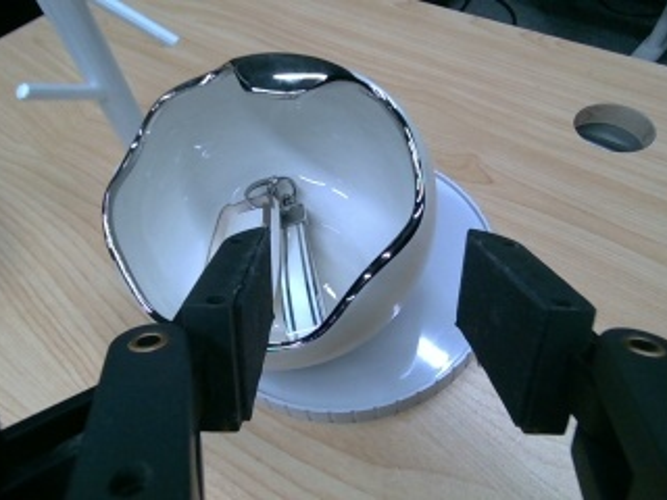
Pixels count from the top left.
[request] Can you tell if the spot at pixel (338,430) is more than 100 mm away from the camera?
[reply] Yep
[request] what is distance of the spot at pixel (597,51) to the camera
(in millimeters) Digits only.
[reply] 355
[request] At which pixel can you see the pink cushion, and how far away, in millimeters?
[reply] Not in frame
